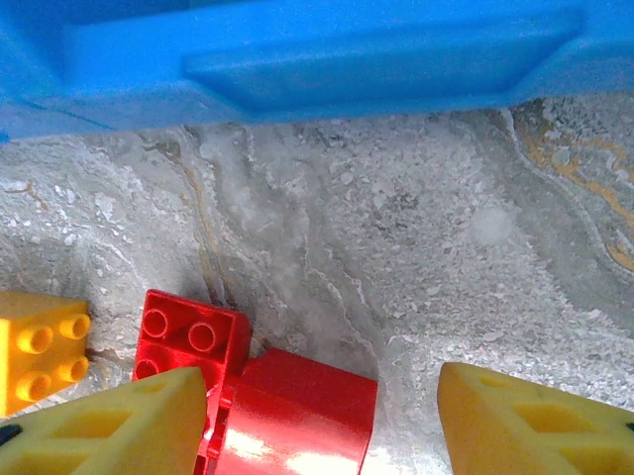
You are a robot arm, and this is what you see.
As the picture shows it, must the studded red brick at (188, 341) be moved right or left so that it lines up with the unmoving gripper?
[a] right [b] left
a
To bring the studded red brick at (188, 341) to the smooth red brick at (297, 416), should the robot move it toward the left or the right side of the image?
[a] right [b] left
a
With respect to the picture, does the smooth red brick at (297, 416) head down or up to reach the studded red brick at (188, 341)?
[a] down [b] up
b
